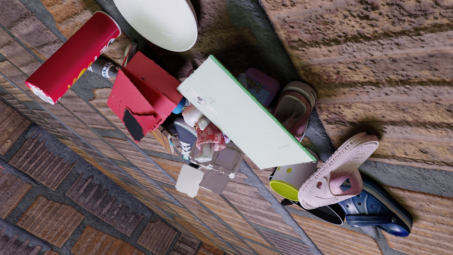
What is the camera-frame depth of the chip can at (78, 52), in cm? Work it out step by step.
Edge pixels: (37, 95), (114, 18)
True size across the view ≈ 23.2 cm
Size in pixels = sqrt((114 - 37)^2 + (95 - 18)^2) = 109 px
Focal length ≈ 320 px
Depth = focal length * true size / size in pixels = 320 * 23.2 / 109 = 68.1 cm
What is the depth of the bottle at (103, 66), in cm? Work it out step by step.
Edge pixels: (92, 63), (116, 74)
True size across the view ≈ 7.5 cm
Size in pixels = sqrt((116 - 92)^2 + (74 - 63)^2) = 26 px
Depth = focal length * true size / size in pixels = 320 * 7.5 / 26 = 92.3 cm
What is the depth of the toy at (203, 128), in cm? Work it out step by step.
Edge pixels: (191, 104), (208, 161)
True size across the view ≈ 13.5 cm
Size in pixels = sqrt((208 - 191)^2 + (161 - 104)^2) = 59 px
Depth = focal length * true size / size in pixels = 320 * 13.5 / 59 = 73.2 cm
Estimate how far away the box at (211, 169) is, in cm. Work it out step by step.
Edge pixels: (176, 189), (244, 153)
True size across the view ≈ 20.9 cm
Size in pixels = sqrt((244 - 176)^2 + (189 - 153)^2) = 77 px
Depth = focal length * true size / size in pixels = 320 * 20.9 / 77 = 86.9 cm
